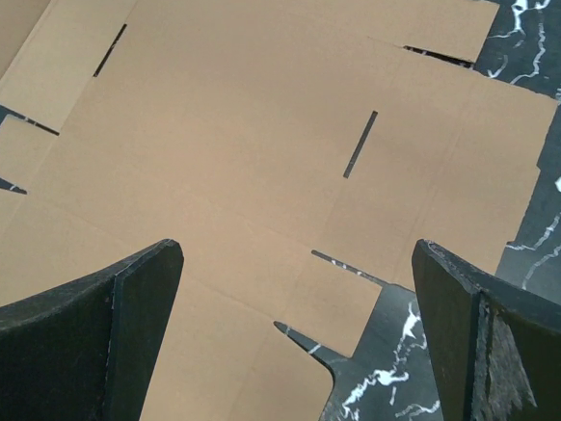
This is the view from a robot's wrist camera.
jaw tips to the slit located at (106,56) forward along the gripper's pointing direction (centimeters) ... 27.3
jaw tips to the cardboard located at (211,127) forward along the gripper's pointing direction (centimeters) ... 19.1
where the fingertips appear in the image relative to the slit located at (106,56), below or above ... below
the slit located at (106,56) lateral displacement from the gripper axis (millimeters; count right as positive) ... -185
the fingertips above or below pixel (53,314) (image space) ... above
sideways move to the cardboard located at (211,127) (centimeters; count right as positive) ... -7.7
